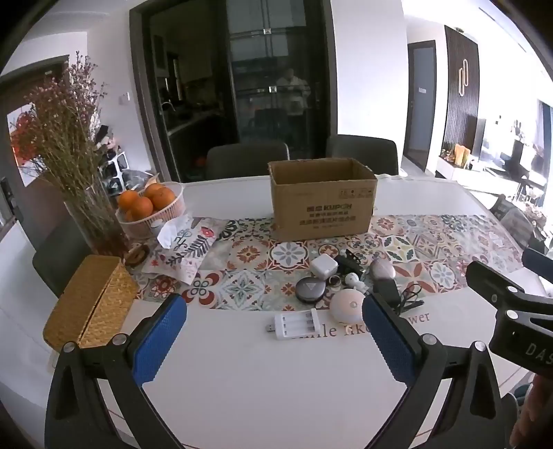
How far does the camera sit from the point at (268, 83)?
The depth is 131 centimeters.

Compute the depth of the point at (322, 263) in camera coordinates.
Depth: 41 centimeters.

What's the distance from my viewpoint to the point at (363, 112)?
The depth is 130 centimeters.

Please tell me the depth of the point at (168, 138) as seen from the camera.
Estimated at 168 centimeters.

